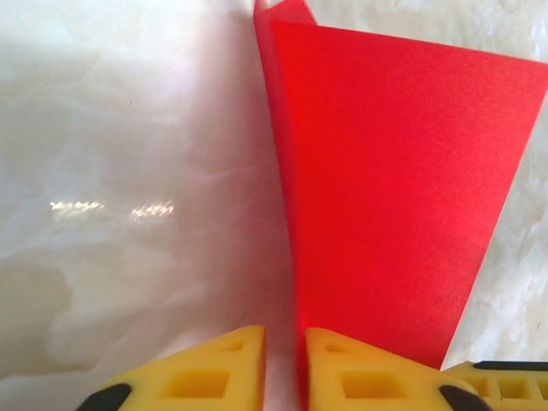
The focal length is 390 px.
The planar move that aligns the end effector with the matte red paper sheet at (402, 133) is 1.3 inches to the right and 1.7 inches up.
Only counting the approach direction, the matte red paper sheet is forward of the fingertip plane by 1.4 inches.
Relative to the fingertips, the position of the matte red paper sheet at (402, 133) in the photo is higher.
